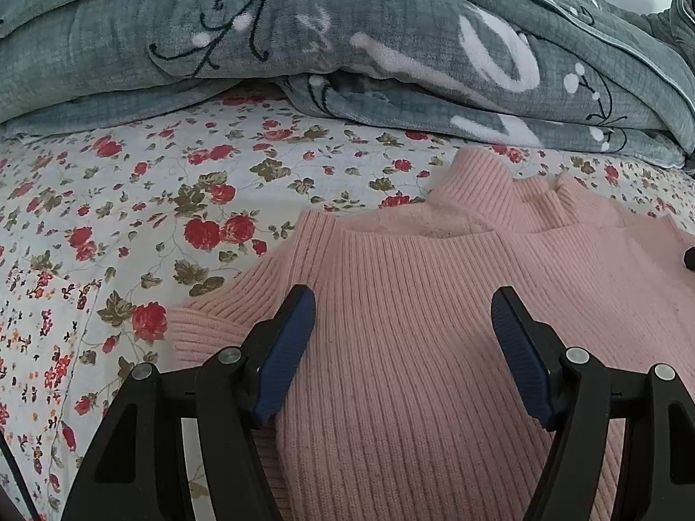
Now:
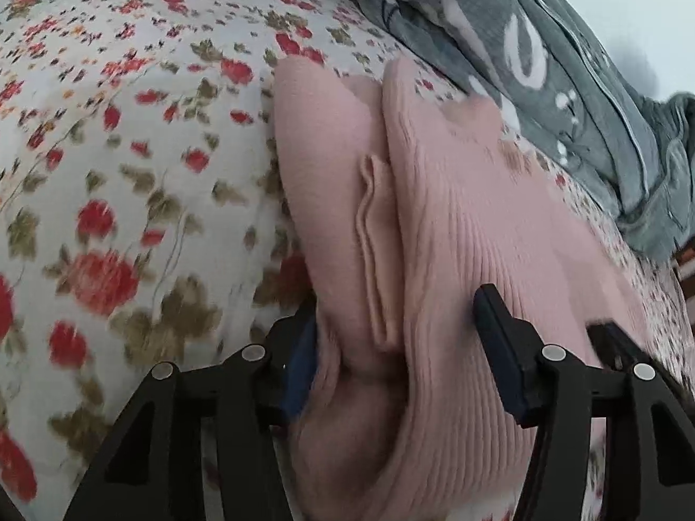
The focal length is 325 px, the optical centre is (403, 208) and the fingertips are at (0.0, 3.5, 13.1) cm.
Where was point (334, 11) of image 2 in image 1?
[259, 134]
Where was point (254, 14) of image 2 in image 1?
[163, 205]
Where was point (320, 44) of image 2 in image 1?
[246, 199]
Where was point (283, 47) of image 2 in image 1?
[197, 241]
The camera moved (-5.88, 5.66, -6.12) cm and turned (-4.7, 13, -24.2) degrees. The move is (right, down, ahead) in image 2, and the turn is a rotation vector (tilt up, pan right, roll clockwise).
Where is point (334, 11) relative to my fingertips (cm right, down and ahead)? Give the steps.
Match in image 1: (259, 134)
Lens distortion: large, but it has little effect on this depth
Corrected for the turn = (259, 134) rotated by (4.7, -13, 24.2) degrees = (214, 16)
Disparity in x = 214 - 334 = -120 px
Pixels from centre = 214 - 403 = -189 px
Depth = (focal length × move right - pixels from centre × move ahead) / disparity = (325 × (-5.88) - (-189) × (-6.12)) / (-120) = (-1911 - 1156.68) / (-120) = -3067.68 / (-120) = 25.6 cm
Right of the camera ≈ -6.4 cm
Down from the camera ≈ -18.2 cm
From the fingertips = (right, down, depth) - fingertips = (-6.4, -18.2, 25.6) - (0.0, 3.5, 13.1) = (-6.4, -21.7, 12.5) cm
If I closed now, would that point be between the fingertips? no
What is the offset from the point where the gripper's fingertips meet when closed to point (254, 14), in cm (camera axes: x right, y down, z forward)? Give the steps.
Match in image 1: (163, 205)
Lens distortion: too large to triangulate
Estimated depth ≈ 18.3 cm
Right of the camera ≈ -10.6 cm
Down from the camera ≈ -13.8 cm
From the fingertips = (right, down, depth) - fingertips = (-10.6, -13.8, 18.3) - (0.0, 3.5, 13.1) = (-10.6, -17.3, 5.2) cm
If I closed now, would that point be between the fingertips? no
